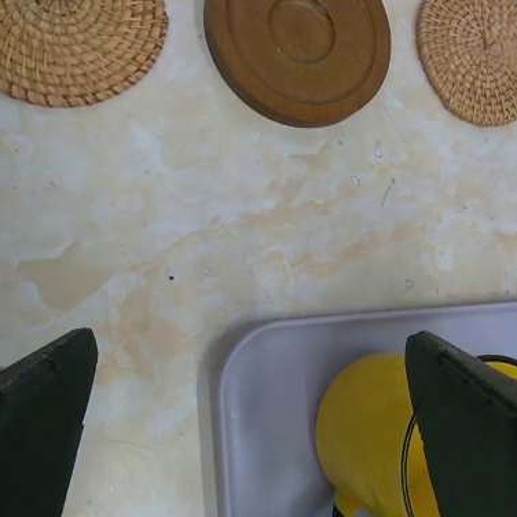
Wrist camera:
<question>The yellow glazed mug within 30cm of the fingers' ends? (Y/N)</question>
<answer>Y</answer>
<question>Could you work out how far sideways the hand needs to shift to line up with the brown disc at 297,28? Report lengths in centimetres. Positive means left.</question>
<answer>-2.5</answer>
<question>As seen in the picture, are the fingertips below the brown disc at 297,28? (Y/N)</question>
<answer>Y</answer>
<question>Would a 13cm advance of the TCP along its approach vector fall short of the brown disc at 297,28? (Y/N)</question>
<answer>Y</answer>
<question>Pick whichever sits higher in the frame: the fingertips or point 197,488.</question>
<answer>the fingertips</answer>
